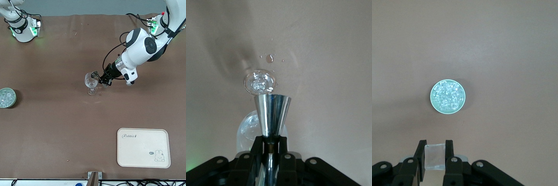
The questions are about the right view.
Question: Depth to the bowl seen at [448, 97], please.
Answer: 589 millimetres

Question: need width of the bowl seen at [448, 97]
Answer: 135 millimetres

